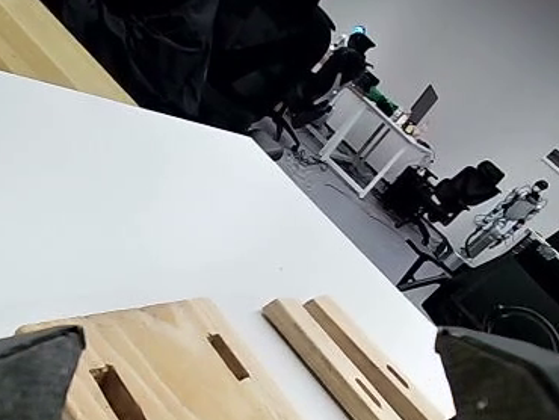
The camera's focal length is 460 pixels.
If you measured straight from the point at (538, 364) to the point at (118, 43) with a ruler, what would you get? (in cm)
87.8
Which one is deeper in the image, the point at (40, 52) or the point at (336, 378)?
point at (40, 52)
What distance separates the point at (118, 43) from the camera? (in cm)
82.9
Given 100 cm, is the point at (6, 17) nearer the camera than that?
yep
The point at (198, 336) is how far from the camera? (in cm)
28.1
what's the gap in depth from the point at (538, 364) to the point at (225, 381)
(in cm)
19.8
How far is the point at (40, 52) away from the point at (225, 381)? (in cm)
50.7
